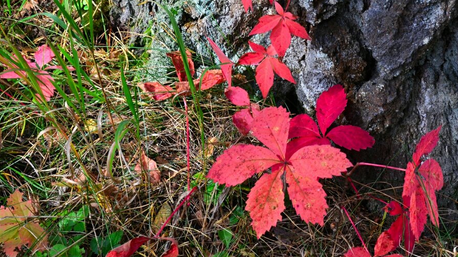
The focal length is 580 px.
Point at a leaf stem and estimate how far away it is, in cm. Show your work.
Location: (375, 166)
Opposite edges: (352, 167), (406, 169)
Size in pixels = √((406 − 352)² + (169 − 167)²) = 54 px
Actual size ≈ 5.3 cm
Depth = focal length × actual size ÷ size in pixels = 580 × 5.3 ÷ 54 = 56.9 cm
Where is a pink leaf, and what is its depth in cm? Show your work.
Location: (241, 163)
Opposite edges: (206, 175), (274, 153)
Size in pixels = √((274 − 206)² + (175 − 153)²) = 71 px
Actual size ≈ 6.4 cm
Depth = focal length × actual size ÷ size in pixels = 580 × 6.4 ÷ 71 = 52.3 cm
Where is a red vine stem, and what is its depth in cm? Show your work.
Location: (187, 147)
Opposite edges: (184, 97), (187, 204)
Size in pixels = √((187 − 184)² + (204 − 97)²) = 107 px
Actual size ≈ 11.1 cm
Depth = focal length × actual size ÷ size in pixels = 580 × 11.1 ÷ 107 = 60.2 cm
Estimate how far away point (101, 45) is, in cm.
74.4
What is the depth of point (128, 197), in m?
0.59
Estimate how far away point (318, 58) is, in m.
0.62
